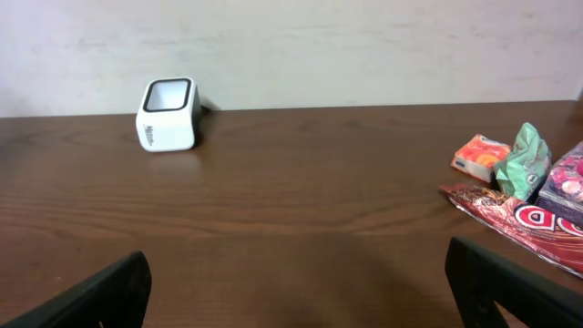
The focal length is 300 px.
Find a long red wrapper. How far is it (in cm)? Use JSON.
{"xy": [541, 231], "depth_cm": 28.7}
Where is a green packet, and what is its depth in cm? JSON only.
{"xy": [521, 169], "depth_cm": 33.0}
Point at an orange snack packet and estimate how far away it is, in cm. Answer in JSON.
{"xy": [483, 151], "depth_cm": 39.1}
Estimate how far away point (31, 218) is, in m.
0.37
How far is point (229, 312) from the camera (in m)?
0.26
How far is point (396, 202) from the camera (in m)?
0.36
